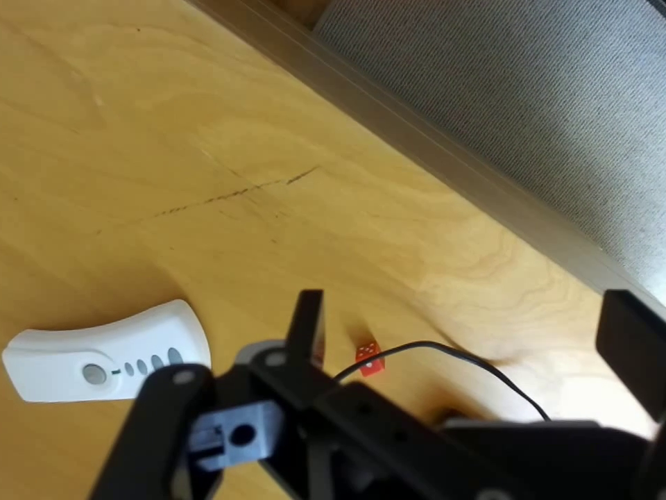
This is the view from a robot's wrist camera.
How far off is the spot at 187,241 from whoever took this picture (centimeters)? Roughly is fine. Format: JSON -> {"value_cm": 33}
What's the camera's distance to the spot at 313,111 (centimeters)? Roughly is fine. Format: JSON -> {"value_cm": 29}
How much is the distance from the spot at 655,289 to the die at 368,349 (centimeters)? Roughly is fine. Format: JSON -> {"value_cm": 100}
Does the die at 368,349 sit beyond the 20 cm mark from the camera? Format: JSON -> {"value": true}
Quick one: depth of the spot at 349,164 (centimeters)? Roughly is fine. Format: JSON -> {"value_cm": 30}
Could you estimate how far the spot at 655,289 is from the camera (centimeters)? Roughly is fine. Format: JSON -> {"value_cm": 107}
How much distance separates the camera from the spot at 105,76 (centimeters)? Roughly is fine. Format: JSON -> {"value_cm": 30}
